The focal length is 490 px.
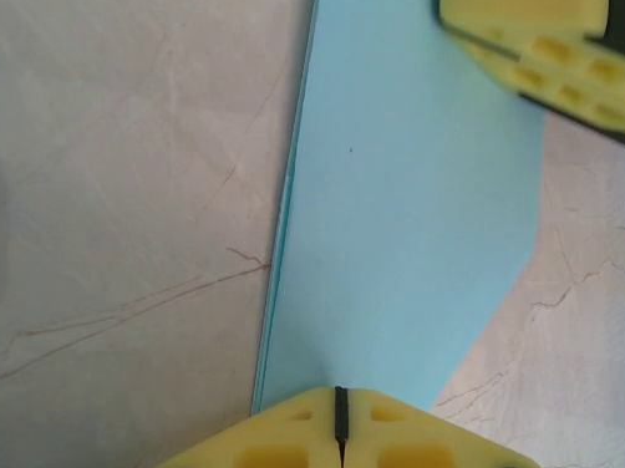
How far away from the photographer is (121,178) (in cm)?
7.2

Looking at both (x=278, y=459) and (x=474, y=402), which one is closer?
(x=278, y=459)

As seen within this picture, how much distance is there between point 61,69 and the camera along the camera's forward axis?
67mm

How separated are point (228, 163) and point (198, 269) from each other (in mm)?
18

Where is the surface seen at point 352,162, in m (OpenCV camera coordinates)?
(0.008, -0.015, 0.101)

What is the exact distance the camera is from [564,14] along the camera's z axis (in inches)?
3.59

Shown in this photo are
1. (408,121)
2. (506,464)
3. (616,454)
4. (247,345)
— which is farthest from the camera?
(616,454)

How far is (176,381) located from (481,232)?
91 mm

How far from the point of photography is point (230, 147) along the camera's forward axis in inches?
3.27

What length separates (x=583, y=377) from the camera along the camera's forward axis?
179mm

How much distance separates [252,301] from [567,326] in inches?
5.23

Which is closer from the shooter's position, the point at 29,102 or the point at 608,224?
the point at 29,102

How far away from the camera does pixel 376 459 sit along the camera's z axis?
6.5 cm

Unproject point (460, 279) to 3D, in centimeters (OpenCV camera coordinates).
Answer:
(3.9, 1.2, 12.6)

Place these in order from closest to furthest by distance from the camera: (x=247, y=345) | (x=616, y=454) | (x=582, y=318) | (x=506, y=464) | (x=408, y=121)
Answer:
(x=506, y=464), (x=247, y=345), (x=408, y=121), (x=582, y=318), (x=616, y=454)

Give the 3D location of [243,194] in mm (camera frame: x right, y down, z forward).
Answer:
(-12, -7, 85)

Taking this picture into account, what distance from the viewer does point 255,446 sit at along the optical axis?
70mm

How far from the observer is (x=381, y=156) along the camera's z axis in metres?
0.11

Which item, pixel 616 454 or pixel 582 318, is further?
pixel 616 454

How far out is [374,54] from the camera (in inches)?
4.09

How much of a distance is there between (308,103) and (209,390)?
5.4 centimetres
